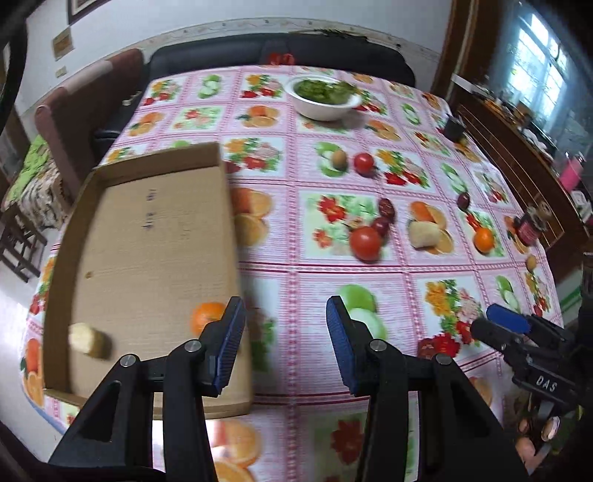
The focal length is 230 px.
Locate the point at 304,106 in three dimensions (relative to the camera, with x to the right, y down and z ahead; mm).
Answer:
(34, -236, 346)

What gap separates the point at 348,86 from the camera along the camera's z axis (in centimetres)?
34.7

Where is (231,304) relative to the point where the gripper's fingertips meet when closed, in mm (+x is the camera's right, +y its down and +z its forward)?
(-26, -4, -22)

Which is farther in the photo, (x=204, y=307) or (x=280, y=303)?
(x=280, y=303)

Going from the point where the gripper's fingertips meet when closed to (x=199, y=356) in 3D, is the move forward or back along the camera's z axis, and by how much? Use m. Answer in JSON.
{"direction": "back", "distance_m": 0.060}

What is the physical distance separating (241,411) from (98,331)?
154 mm

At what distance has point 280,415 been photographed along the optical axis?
0.140 metres

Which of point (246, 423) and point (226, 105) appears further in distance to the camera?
point (226, 105)

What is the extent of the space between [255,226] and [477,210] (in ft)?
1.206

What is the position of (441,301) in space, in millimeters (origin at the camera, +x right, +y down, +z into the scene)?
(169, 64, 199)

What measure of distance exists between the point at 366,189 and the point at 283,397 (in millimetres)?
262

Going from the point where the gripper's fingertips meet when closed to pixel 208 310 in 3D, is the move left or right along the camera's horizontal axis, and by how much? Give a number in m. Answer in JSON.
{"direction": "left", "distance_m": 0.056}

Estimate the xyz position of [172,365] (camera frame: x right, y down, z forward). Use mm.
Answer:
(-38, 42, 62)

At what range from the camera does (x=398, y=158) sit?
0.337 meters

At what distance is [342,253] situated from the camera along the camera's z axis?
231 millimetres

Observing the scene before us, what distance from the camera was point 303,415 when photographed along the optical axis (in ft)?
0.462

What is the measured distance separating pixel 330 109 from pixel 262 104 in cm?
15.2

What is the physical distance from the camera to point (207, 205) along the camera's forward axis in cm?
25.3

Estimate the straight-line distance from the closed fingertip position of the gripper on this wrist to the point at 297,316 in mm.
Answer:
69

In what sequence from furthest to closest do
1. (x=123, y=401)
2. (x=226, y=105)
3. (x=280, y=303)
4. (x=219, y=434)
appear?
(x=226, y=105)
(x=280, y=303)
(x=219, y=434)
(x=123, y=401)

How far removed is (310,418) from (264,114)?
0.459m

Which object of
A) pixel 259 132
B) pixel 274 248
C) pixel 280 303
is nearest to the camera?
pixel 280 303

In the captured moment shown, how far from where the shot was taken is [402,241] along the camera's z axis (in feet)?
0.800

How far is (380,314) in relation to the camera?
0.193 metres

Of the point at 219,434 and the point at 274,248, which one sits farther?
the point at 274,248

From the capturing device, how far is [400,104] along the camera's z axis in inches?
17.85

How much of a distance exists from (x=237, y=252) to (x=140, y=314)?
0.115 meters
